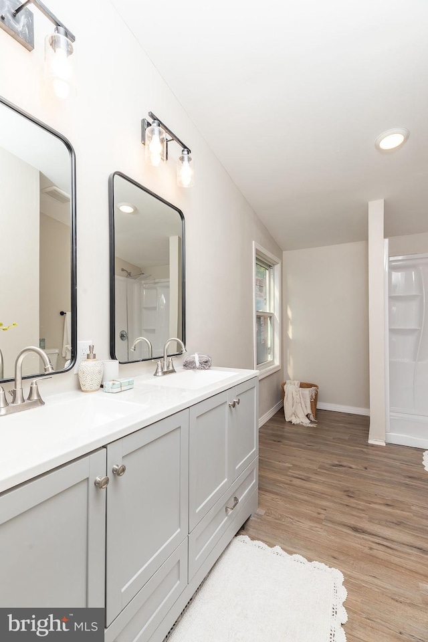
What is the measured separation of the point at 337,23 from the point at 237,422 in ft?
6.61

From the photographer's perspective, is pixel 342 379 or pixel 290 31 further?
pixel 342 379

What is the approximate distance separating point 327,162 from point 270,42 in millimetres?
1083

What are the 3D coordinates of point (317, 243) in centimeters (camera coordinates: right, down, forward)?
(133, -99, 395)

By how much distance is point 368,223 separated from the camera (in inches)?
117

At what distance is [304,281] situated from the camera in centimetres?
414

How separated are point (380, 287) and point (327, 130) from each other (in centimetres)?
147

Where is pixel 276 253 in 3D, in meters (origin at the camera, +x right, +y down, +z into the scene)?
(0.81, -0.88, 3.98)

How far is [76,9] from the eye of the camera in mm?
1285

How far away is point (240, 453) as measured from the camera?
5.34ft

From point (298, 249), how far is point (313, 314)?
0.90m

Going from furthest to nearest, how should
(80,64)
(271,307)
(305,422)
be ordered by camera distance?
(271,307) → (305,422) → (80,64)

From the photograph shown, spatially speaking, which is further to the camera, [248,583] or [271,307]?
[271,307]

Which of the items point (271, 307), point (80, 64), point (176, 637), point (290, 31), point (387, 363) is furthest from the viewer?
point (271, 307)

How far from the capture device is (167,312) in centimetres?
185

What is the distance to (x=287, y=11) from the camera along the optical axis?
144 cm

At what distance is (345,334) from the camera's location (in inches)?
153

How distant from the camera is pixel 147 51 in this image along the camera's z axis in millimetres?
1683

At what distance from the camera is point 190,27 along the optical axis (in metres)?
1.53

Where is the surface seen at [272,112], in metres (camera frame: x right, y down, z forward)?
(0.38, -1.37, 2.02)

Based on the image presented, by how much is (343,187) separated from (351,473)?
2392 millimetres

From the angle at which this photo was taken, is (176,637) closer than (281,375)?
Yes

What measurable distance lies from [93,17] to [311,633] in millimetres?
2664
